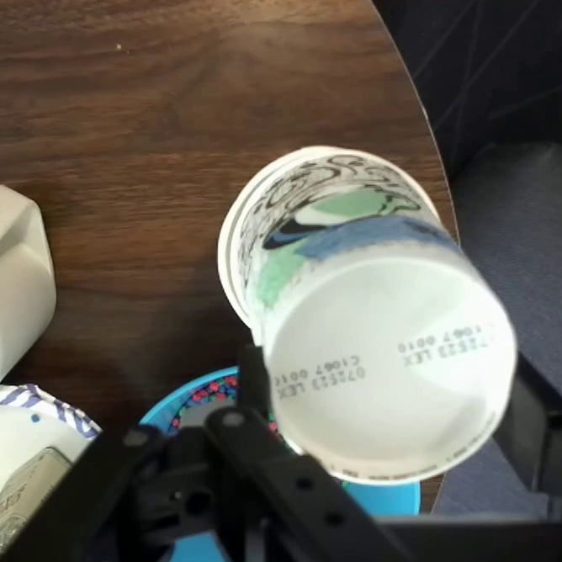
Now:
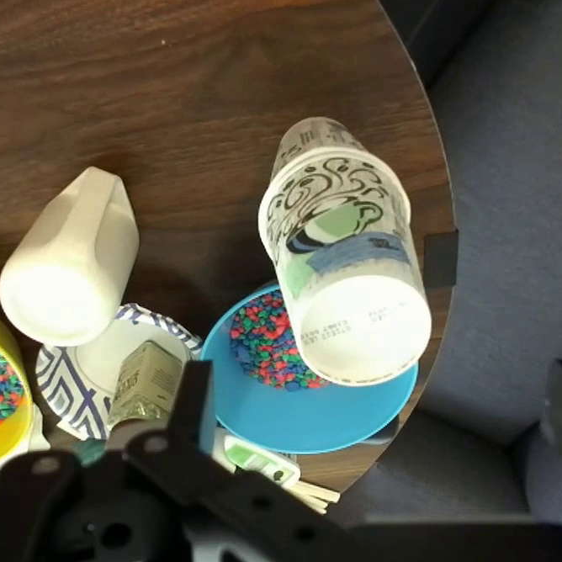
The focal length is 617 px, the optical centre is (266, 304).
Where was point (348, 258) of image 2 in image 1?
[371, 237]
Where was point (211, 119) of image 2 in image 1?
[170, 151]
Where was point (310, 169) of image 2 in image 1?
[307, 165]
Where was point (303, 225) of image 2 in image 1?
[292, 214]
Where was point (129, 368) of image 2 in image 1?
[14, 482]
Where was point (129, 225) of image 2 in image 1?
[44, 277]
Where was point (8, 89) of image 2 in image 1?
out of view
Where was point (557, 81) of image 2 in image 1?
[534, 235]
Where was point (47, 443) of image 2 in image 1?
out of view
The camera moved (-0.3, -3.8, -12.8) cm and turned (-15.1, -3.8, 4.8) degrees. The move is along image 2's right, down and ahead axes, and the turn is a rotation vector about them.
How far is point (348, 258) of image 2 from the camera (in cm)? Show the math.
In image 1: (371, 237)
Lens distortion: small
Without the rotation = (371, 237) rotated by (15.1, 3.8, -4.8) degrees = (409, 50)
Disparity in y = 50 − 258 = -208 px
Pixels from centre = 50 − 304 = -254 px
Depth = (focal length × move down − pixels from centre × move ahead) / disparity = (617 × (-3.8) − (-254) × (-12.8)) / (-208) = (-2344.6 − 3251.2) / (-208) = -5595.8 / (-208) = 26.9 cm
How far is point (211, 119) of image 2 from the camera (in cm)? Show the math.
In image 1: (170, 151)
Lens distortion: small
Without the rotation = (170, 151) rotated by (15.1, 3.8, -4.8) degrees = (183, -28)
Disparity in y = -28 − 119 = -147 px
Pixels from centre = -28 − 304 = -332 px
Depth = (focal length × move down − pixels from centre × move ahead) / disparity = (617 × (-3.8) − (-332) × (-12.8)) / (-147) = (-2344.6 − 4249.6) / (-147) = -6594.2 / (-147) = 44.9 cm
